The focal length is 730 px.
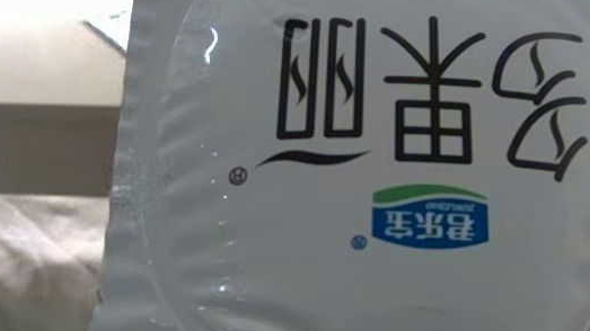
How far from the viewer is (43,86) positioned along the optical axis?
2.026 feet

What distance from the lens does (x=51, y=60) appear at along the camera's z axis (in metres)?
0.652

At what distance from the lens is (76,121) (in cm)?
60.1

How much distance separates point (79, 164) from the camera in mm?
631

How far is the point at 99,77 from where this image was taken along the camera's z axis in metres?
0.623

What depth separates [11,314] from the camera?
3.074 feet

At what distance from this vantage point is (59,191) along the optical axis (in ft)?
2.175

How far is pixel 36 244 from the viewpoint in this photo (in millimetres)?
935
